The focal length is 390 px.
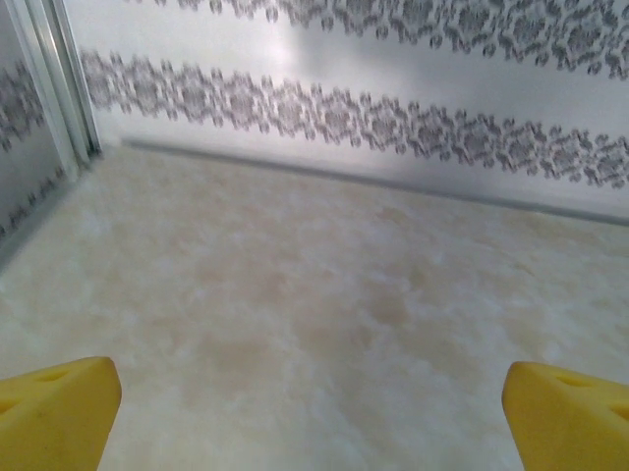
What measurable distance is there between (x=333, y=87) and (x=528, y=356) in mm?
351

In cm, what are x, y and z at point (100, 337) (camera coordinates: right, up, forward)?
(-16.7, -7.9, 30.9)

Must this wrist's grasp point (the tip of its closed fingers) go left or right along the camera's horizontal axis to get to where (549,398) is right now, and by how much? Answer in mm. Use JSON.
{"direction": "right", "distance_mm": 49}

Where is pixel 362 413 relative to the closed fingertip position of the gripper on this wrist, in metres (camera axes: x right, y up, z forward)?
(0.040, -0.099, 0.198)

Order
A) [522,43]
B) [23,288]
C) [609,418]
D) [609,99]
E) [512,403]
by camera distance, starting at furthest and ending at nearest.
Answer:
1. [609,99]
2. [522,43]
3. [23,288]
4. [512,403]
5. [609,418]

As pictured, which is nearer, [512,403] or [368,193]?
[512,403]

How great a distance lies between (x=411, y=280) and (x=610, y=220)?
349 mm

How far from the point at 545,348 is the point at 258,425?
27.0 cm

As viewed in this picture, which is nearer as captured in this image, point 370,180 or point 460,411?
point 460,411

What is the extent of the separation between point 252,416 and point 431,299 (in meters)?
0.20

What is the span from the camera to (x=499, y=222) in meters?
0.49

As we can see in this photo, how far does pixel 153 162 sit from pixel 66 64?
14.5cm

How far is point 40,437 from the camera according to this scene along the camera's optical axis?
0.07 meters

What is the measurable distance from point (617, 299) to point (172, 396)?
457 mm

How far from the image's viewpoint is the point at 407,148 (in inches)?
19.77

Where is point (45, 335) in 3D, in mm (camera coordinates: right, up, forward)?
(-209, -77, 304)

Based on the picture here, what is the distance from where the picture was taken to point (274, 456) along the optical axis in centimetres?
26.3

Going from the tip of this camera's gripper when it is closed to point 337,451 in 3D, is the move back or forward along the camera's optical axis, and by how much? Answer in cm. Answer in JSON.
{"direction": "forward", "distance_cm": 17.6}

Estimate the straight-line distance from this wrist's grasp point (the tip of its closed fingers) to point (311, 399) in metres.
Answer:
0.22

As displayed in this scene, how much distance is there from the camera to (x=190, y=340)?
0.32 meters

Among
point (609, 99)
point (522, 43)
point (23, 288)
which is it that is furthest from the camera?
point (609, 99)

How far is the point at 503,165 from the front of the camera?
0.51 m

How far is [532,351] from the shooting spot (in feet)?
1.15

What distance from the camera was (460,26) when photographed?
1.332 feet

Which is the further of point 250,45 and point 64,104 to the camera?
point 64,104

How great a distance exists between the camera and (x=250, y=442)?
268mm

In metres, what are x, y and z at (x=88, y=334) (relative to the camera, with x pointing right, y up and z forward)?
(-0.177, -0.077, 0.309)
